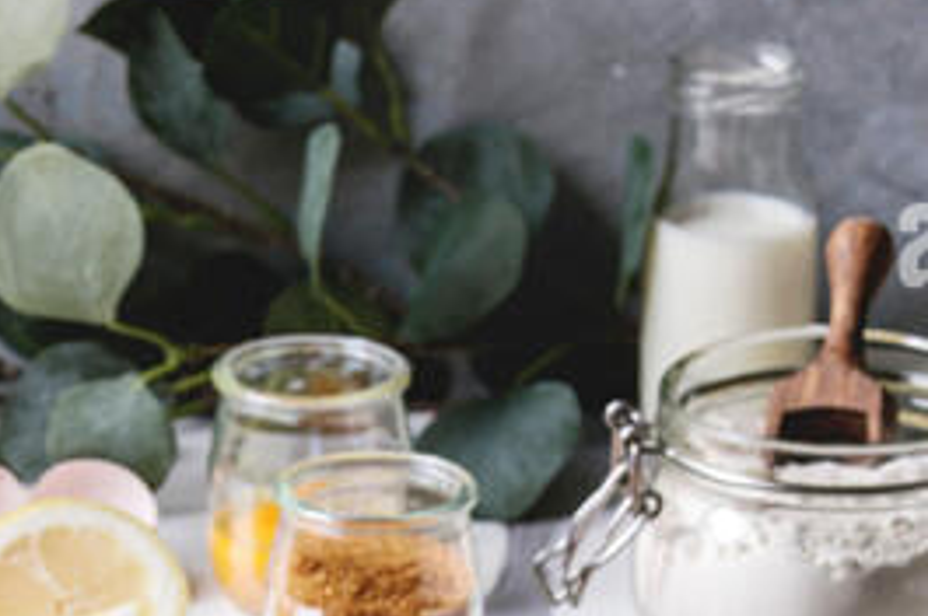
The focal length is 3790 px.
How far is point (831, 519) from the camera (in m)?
1.12
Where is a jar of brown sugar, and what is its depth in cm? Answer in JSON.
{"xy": [372, 582], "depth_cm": 113.8}
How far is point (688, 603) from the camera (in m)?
1.15
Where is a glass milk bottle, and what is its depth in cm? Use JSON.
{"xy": [730, 211], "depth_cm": 130.5}
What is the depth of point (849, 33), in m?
1.34
